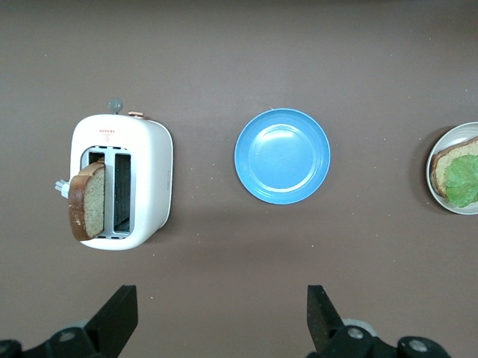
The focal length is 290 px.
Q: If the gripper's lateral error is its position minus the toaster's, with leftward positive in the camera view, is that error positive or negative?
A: negative
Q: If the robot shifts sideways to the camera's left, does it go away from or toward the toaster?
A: toward
